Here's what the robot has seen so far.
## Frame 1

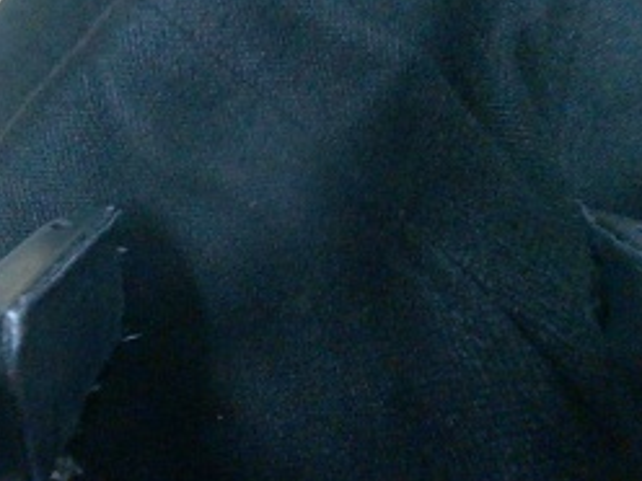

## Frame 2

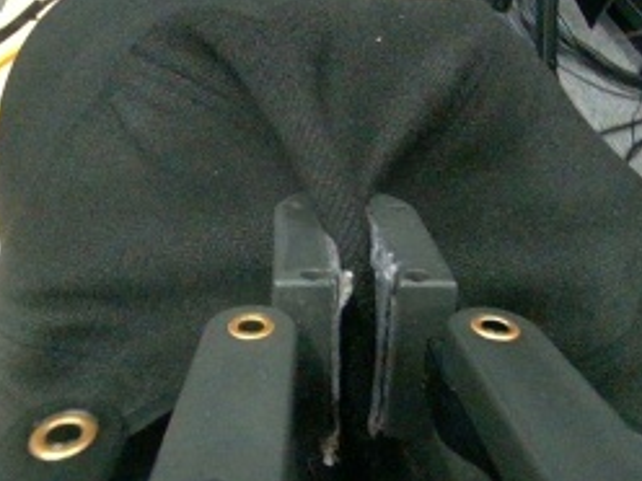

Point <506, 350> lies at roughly 7 cm from the camera.
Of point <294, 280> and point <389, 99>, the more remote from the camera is point <389, 99>.
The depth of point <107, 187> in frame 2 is 13 cm.
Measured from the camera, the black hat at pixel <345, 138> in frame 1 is 11 cm away.
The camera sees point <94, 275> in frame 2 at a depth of 11 cm.
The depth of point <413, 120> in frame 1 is 11 cm.
